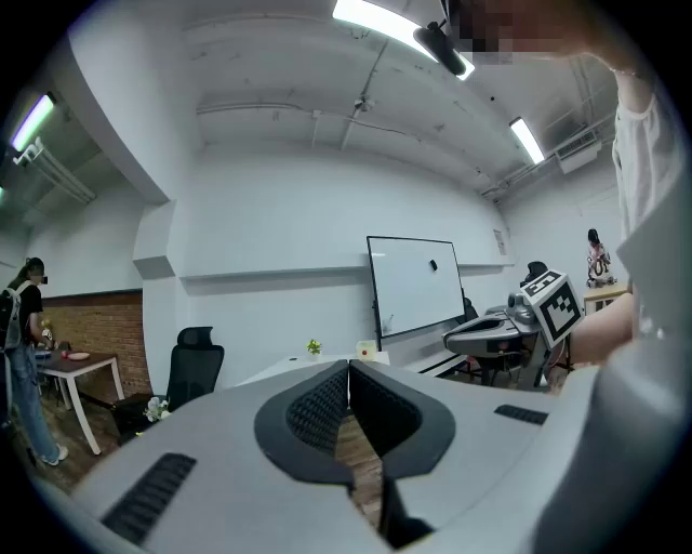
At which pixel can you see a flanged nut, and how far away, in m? I can't see the flanged nut here.
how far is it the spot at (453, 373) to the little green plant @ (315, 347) 1.95 meters
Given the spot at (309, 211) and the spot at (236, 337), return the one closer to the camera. The spot at (236, 337)
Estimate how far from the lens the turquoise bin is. I can't see the turquoise bin here.
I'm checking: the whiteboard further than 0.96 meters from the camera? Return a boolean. True
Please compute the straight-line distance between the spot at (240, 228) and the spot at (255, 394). 1.61 meters
